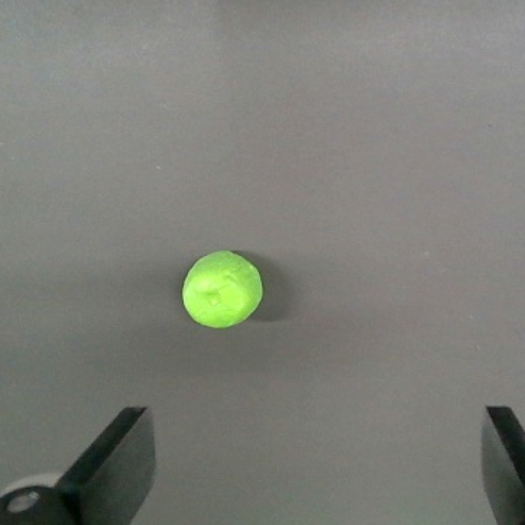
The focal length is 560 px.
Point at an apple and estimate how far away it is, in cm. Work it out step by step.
Pixel: (223, 291)
Edge pixels: (186, 307), (258, 271)
Apparent size = √((258 - 186)² + (307 - 271)²) = 80 px
Real size ≈ 7.9 cm
Distance = focal length · real size / apparent size = 560 · 7.9 / 80 = 55.3 cm
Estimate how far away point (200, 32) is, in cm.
54.7
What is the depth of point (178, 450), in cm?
64.5
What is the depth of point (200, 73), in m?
0.555
